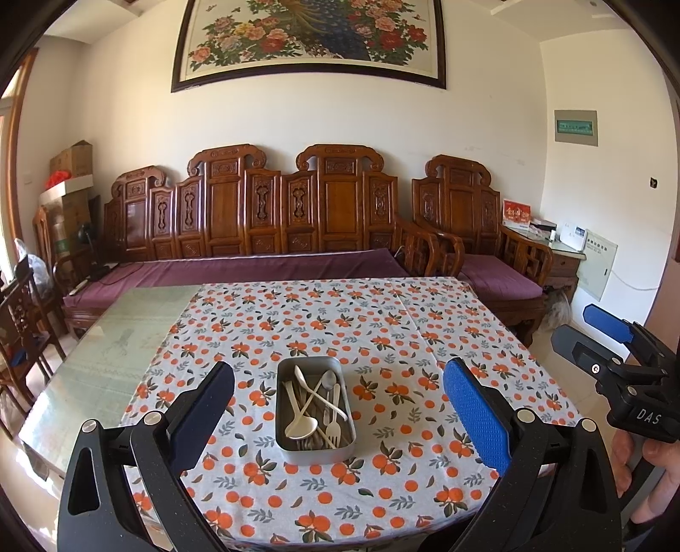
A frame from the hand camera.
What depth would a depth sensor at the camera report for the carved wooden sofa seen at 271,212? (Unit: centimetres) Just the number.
146
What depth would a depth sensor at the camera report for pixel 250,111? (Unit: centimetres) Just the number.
126
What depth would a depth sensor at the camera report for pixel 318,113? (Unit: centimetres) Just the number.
132
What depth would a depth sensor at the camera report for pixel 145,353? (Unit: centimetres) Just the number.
53
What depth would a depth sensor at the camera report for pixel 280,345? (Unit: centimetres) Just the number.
61
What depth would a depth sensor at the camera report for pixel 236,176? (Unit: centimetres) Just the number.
138
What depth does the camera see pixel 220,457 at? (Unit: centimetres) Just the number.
33
